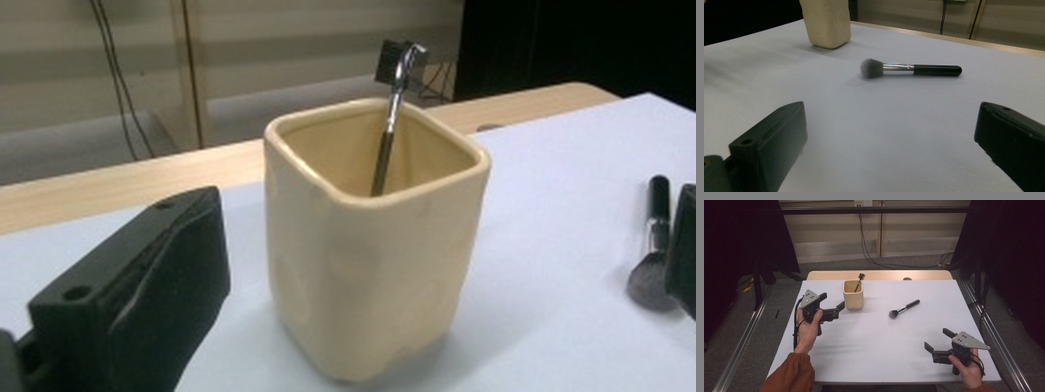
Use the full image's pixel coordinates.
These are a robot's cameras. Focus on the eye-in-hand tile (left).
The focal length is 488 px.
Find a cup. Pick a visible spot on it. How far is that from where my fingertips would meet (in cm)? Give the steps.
Where the fingertips would meet: at (438, 207), depth ≈ 11.4 cm
Cup: at (374, 243), depth ≈ 18.1 cm
Ahead = object depth - fingertip depth = 18.1 - 11.4 = 6.7 cm
Right of the fingertips ≈ -1.8 cm
Down from the fingertips ≈ 1.8 cm
Straight-line distance = √(ahead² + right² + down²) = √(6.7² + (-1.8)² + 1.8²) = 7.2 cm
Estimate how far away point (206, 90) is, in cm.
144.7
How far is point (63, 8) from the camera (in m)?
1.11
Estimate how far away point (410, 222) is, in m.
0.19
